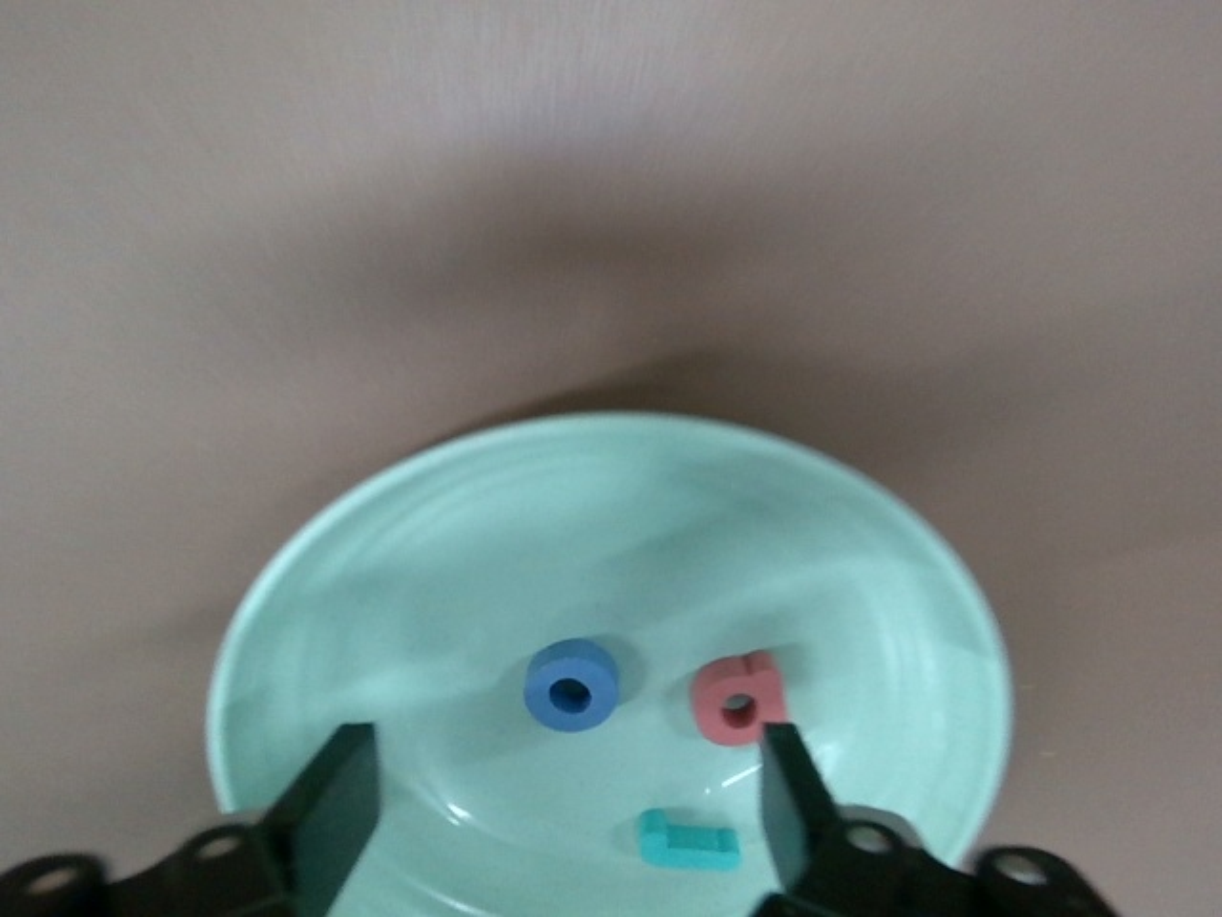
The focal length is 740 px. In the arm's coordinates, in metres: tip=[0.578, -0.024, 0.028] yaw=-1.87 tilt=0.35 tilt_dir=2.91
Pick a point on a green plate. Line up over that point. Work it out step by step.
Green plate: pixel (680, 543)
Where the gripper would land: (572, 676)
Offset right in the image ≈ 0.027 m
Offset up in the image ≈ 0.035 m
Image right, in the arm's axes = (cos(yaw), sin(yaw)) = (cos(-1.87), sin(-1.87)) = (-0.295, -0.956)
Image up, in the arm's axes = (-sin(yaw), cos(yaw)) = (0.956, -0.295)
Move = offset right × image right + offset up × image up = 0.027 × (-0.295, -0.956) + 0.035 × (0.956, -0.295) = (0.025, -0.036) m
Target = tip + move = (0.578, -0.024) + (0.025, -0.036) = (0.603, -0.060) m
Distance to move = √(0.025² + (-0.036)²) = 0.044 m
Lined up already (within 0.02 m)? 0.044 ≥ 0.02, so no
